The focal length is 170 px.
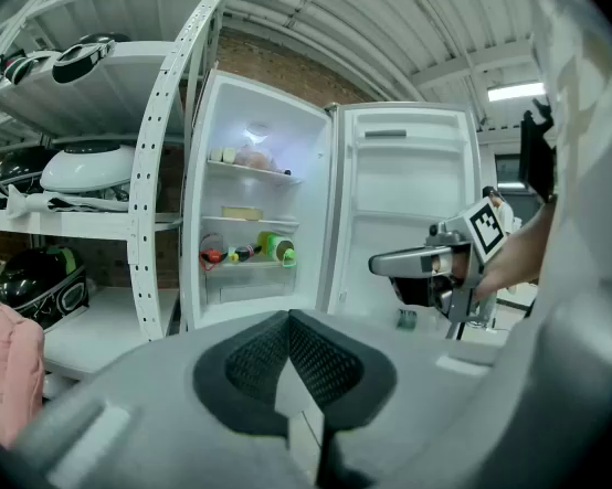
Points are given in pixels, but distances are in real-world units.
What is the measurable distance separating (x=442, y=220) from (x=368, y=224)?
0.224 m

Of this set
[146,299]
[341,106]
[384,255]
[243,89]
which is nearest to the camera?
[384,255]

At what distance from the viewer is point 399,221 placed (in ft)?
1.575

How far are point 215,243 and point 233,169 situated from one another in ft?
0.989

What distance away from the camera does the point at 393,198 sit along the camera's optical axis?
47.9cm

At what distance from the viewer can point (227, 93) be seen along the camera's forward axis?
37.4cm

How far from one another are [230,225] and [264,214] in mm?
203

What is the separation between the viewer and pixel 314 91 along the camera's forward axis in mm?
1063

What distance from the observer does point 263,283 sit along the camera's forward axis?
66.1 cm

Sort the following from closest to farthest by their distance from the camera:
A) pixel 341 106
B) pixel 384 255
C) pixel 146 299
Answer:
1. pixel 384 255
2. pixel 146 299
3. pixel 341 106

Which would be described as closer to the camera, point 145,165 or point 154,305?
point 145,165

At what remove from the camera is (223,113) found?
1.555ft

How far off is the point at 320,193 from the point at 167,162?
856 mm

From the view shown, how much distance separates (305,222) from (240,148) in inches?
16.83

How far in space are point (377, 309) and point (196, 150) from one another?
72.4 centimetres

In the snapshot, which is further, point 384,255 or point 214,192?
point 214,192

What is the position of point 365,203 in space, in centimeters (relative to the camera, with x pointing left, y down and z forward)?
(-19.3, -13.0, 52.0)

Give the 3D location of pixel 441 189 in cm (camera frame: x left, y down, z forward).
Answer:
(-40.3, -15.4, 41.0)

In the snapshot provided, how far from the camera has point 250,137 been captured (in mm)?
649

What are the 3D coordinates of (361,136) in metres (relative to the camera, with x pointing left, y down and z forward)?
(-0.181, -0.335, 0.453)

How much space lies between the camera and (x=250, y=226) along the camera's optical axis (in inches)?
34.39

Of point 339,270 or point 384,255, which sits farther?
point 339,270

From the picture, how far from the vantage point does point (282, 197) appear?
0.848 metres
